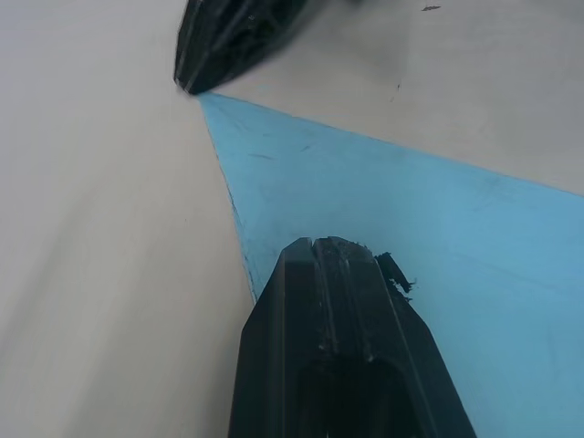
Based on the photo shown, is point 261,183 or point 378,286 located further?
point 261,183

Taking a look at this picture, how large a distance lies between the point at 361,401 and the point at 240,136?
0.088 metres

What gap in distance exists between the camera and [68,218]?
0.341 ft

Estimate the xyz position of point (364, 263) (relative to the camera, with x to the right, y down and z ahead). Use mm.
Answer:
(14, 9, 71)

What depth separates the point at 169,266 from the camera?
3.77 inches

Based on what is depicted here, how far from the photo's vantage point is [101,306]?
0.297 ft

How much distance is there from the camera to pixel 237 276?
3.64 inches

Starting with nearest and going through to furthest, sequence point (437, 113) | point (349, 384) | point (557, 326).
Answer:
point (349, 384), point (557, 326), point (437, 113)

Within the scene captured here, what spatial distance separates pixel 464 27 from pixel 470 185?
0.244 ft

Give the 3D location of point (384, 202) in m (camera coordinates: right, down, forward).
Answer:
(0.026, -0.005, 0.103)

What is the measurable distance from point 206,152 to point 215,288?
46 mm

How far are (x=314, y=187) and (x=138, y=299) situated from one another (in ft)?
0.186

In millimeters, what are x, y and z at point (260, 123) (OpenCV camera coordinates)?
(-11, -31, 119)

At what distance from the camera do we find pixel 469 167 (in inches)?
4.25

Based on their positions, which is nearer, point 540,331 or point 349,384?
point 349,384

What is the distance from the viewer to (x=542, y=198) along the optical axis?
0.100 m

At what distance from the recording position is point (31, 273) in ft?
0.318

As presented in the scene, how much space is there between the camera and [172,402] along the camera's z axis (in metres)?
0.077

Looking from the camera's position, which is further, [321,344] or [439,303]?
[439,303]

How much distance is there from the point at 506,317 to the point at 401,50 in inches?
3.92

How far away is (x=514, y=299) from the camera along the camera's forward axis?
8.7 cm

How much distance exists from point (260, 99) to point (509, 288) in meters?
0.094

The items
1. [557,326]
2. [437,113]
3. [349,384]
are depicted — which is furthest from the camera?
[437,113]
